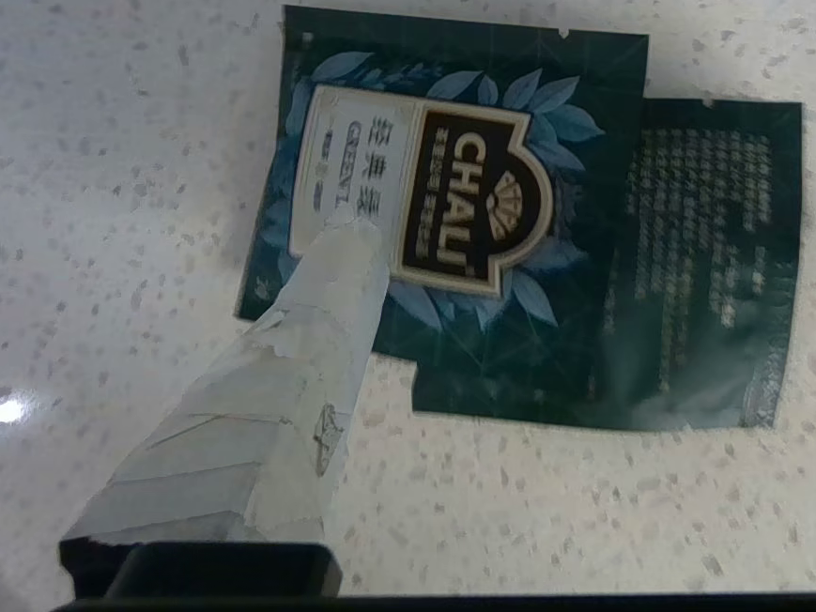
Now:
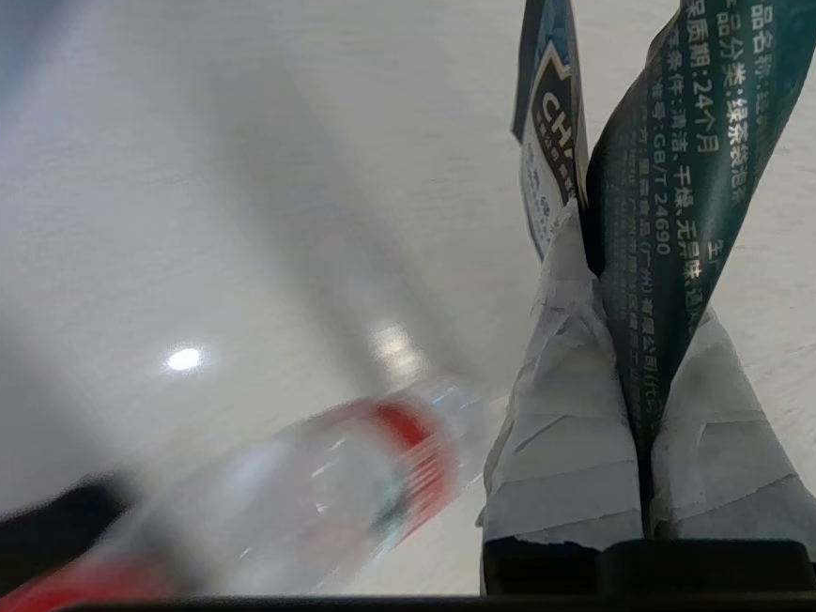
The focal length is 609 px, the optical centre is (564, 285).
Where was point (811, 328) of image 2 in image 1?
[631, 456]
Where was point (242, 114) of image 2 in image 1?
out of view
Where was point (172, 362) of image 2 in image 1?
out of view
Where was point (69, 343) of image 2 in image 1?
out of view
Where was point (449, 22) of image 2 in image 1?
out of view
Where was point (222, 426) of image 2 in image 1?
out of view
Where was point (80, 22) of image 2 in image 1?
out of view
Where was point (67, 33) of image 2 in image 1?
out of view
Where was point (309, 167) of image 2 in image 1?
out of view
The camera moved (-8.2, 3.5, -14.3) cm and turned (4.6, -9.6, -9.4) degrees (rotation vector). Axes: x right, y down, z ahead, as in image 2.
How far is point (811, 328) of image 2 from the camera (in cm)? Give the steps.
In image 1: (631, 456)
Lens distortion: small
Without the rotation = (631, 456) rotated by (-4.6, 9.6, 9.4) degrees = (705, 534)
Disparity in y = 534 - 328 = 206 px
Pixels from centre = 534 - 285 = 249 px
Depth = (focal length * move down - pixels from centre * move ahead) / disparity = (609 * 3.5 - 249 * (-14.3)) / 206 = (2131.5 - (-3560.7)) / 206 = 5692.2 / 206 = 27.6 cm
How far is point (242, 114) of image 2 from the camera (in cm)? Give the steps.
In image 1: out of view, so can't triangulate
Depth by eye: about 36.4 cm
